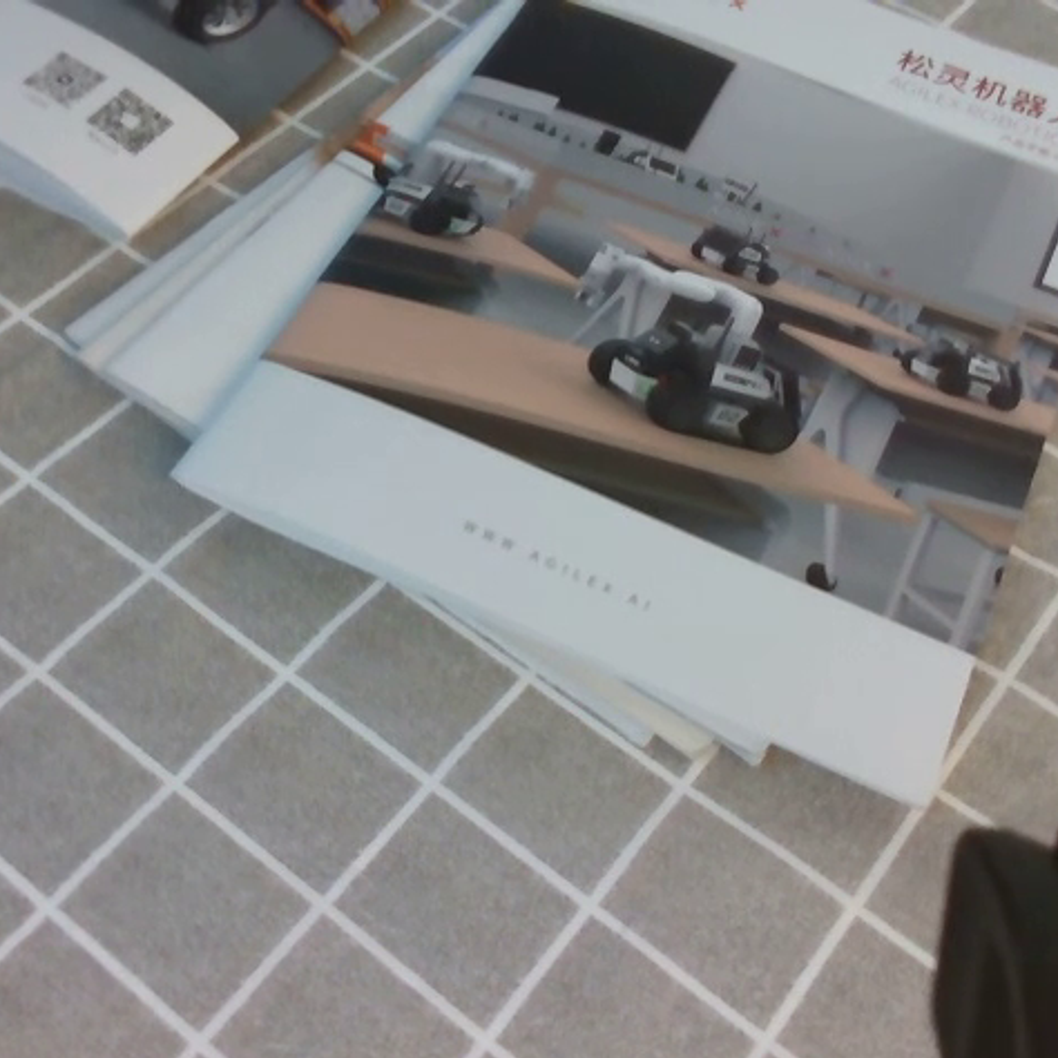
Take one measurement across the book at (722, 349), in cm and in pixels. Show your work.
Actual size: about 23.5 cm
Endpoints: (281, 204), (1038, 454)
Size in pixels = sqrt((1038 - 281)^2 + (454 - 204)^2) = 797 px
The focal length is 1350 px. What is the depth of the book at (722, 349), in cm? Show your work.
Depth = focal length * actual size / size in pixels = 1350 * 23.5 / 797 = 39.8 cm
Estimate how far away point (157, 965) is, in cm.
30.5
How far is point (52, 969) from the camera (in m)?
0.303
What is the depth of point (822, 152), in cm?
44.0
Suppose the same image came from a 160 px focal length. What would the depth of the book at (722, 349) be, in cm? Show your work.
Depth = focal length * actual size / size in pixels = 160 * 23.5 / 797 = 4.7 cm
